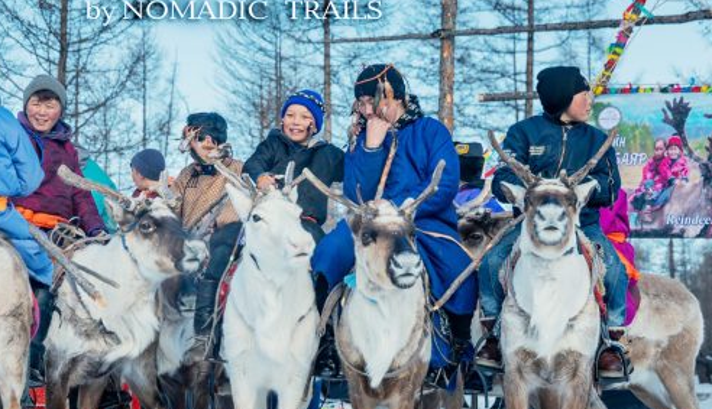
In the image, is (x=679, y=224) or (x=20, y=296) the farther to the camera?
(x=679, y=224)

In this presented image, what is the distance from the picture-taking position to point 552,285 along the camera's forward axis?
22.7 feet

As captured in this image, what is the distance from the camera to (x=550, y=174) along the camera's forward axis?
25.7ft

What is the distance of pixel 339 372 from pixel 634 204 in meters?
7.84

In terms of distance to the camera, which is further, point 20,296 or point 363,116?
point 363,116

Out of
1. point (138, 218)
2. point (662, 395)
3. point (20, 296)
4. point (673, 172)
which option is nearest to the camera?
point (20, 296)

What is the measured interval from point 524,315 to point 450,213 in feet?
3.95

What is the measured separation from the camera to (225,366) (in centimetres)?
759

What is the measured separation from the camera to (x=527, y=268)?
275 inches

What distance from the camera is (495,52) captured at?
98.1ft

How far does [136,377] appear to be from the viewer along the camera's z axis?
796 cm

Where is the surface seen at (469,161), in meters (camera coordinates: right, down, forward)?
(1.14, -0.44, 11.64)

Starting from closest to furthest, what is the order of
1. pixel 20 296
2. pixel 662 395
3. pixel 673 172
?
pixel 20 296
pixel 662 395
pixel 673 172

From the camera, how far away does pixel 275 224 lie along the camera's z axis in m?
6.90

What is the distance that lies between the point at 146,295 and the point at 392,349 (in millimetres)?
1826

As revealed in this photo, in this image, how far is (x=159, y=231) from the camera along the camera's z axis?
24.7 feet

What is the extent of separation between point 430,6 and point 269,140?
63.5 feet

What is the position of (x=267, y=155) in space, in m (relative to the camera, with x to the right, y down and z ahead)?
(-0.66, -0.36, 8.52)

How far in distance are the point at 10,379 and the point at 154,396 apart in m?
2.01

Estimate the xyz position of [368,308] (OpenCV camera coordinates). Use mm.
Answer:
(74, 633, 6992)

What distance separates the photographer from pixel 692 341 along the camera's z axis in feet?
28.9

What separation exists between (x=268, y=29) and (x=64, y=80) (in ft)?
24.0

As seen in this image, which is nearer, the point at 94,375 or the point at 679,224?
the point at 94,375
